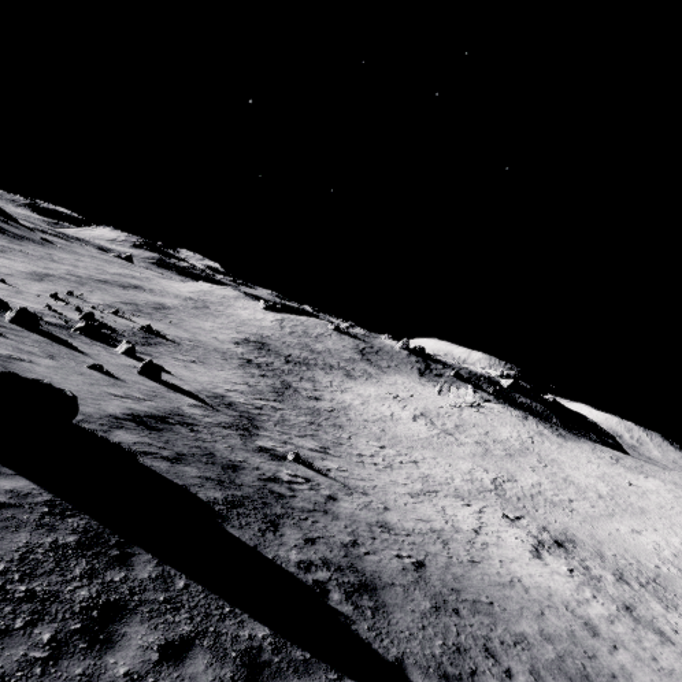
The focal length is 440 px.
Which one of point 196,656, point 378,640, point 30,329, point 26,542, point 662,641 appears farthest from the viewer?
point 30,329

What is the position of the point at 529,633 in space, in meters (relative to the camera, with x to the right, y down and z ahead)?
(5.04, 7.86, 11.60)

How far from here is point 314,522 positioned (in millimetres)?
13046

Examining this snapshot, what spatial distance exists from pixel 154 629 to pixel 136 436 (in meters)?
8.49

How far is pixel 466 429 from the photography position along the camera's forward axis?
52.8m

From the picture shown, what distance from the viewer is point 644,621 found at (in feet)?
51.4

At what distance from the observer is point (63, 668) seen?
4816 millimetres

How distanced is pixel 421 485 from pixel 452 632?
59.4 ft

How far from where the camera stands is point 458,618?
10.8 meters

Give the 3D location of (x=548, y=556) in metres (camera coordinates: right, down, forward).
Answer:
(9.75, 10.22, 20.43)

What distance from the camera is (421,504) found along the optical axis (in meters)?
22.5

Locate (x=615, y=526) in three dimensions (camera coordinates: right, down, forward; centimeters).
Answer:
(1851, 1263, 2931)

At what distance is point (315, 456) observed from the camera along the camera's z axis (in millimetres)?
23718

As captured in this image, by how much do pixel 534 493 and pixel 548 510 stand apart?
3187 millimetres

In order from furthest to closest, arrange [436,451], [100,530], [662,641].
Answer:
[436,451]
[662,641]
[100,530]

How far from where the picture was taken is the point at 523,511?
28615mm

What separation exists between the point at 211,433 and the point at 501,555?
13258mm

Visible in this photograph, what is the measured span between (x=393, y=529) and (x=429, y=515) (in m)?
5.35

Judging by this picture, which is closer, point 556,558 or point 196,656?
point 196,656

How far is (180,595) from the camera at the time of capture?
22.8 ft

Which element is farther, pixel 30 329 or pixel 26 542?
pixel 30 329

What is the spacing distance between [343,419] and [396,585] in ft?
104
